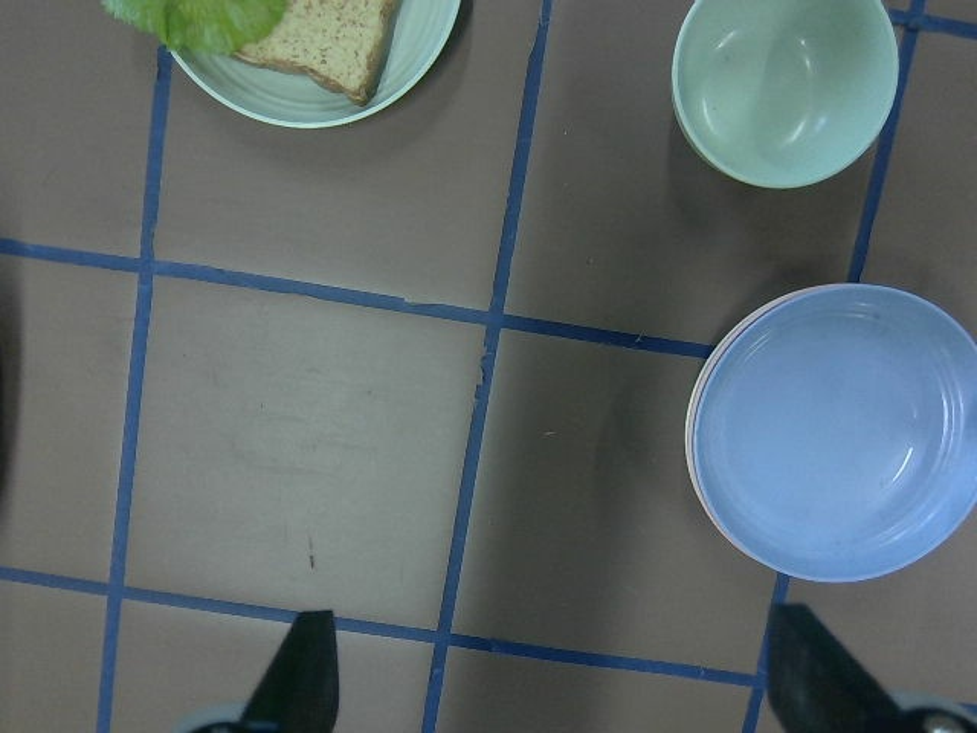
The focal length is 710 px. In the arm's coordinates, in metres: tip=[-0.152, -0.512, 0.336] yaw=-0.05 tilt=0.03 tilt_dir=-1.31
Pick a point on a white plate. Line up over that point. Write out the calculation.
White plate: pixel (290, 100)
Spot straight below the gripper: (506, 386)
Offset right in the image ~ -0.141 m
Offset up in the image ~ 0.193 m
Image right, in the arm's axes = (cos(yaw), sin(yaw)) = (cos(-0.05), sin(-0.05)) = (0.999, -0.050)
Image up, in the arm's axes = (-sin(yaw), cos(yaw)) = (0.050, 0.999)
Move = offset right * image right + offset up * image up = -0.141 * (0.999, -0.050) + 0.193 * (0.050, 0.999) = (-0.131, 0.200) m
Goal = tip + move = (-0.152, -0.512) + (-0.131, 0.200) = (-0.283, -0.312) m
Distance to move = sqrt((-0.131)**2 + 0.200**2) = 0.239 m
Already lined up (within 0.02 m)? 0.239 >= 0.02, so no
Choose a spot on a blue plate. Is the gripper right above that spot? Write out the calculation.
Blue plate: pixel (832, 426)
Spot straight below the gripper: (506, 386)
Offset right in the image ~ 0.231 m
Offset up in the image ~ -0.031 m
Image right, in the arm's axes = (cos(yaw), sin(yaw)) = (cos(-0.05), sin(-0.05)) = (0.999, -0.050)
Image up, in the arm's axes = (-sin(yaw), cos(yaw)) = (0.050, 0.999)
Move = offset right * image right + offset up * image up = 0.231 * (0.999, -0.050) + (-0.031) * (0.050, 0.999) = (0.229, -0.043) m
Goal = tip + move = (-0.152, -0.512) + (0.229, -0.043) = (0.077, -0.555) m
Distance to move = sqrt(0.229**2 + (-0.043)**2) = 0.233 m
Lined up (within 0.02 m)? 0.233 >= 0.02, so no
